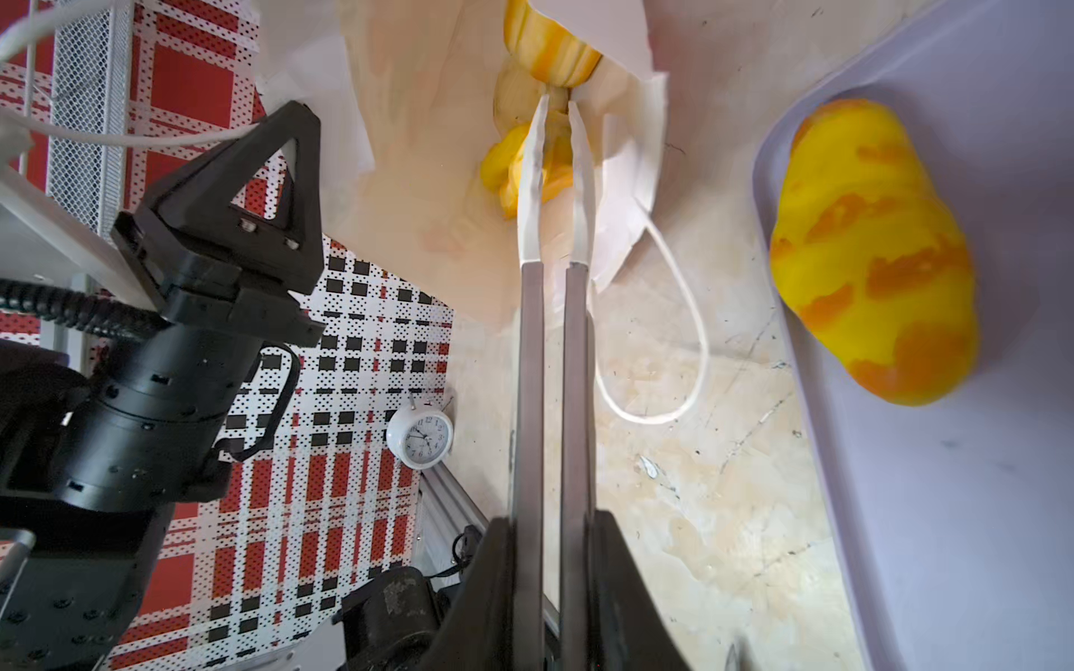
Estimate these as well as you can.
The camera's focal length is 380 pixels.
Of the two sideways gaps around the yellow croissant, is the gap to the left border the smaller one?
no
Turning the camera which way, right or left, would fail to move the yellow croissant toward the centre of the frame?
left
